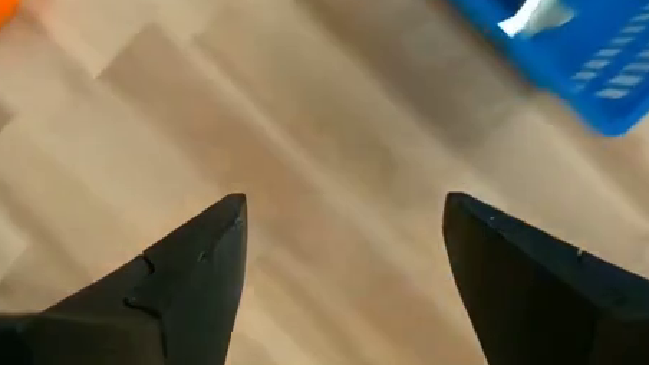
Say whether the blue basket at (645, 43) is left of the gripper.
No

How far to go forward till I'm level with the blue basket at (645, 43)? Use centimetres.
9.2 centimetres

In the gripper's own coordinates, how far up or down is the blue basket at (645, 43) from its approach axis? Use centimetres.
Up by 2.3 centimetres

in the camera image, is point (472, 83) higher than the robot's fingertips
Yes

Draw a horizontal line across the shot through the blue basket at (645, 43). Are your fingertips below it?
Yes

